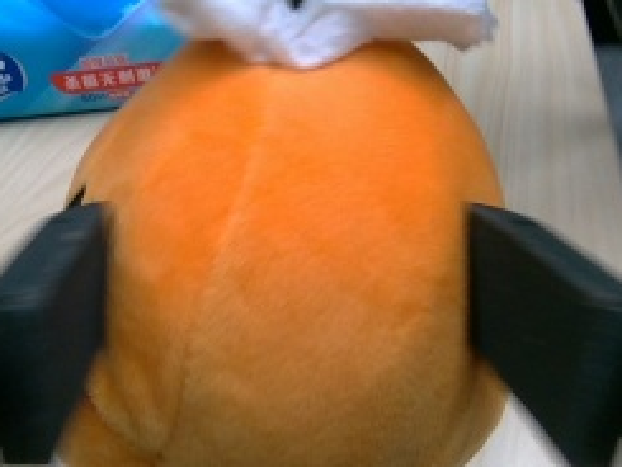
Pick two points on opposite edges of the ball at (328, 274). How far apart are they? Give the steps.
Physical size ≈ 5.5 cm
Opposite edges: (112, 274), (465, 274)
Apparent size = 465 − 112 = 353 px
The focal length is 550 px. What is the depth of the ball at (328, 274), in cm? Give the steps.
Distance = focal length × physical size ÷ apparent size = 550 × 5.5 ÷ 353 = 8.6 cm
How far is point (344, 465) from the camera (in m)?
0.076
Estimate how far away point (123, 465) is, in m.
0.084
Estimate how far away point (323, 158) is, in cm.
8.9
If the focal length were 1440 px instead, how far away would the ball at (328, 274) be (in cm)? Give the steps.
Distance = focal length × physical size ÷ apparent size = 1440 × 5.5 ÷ 353 = 22.4 cm
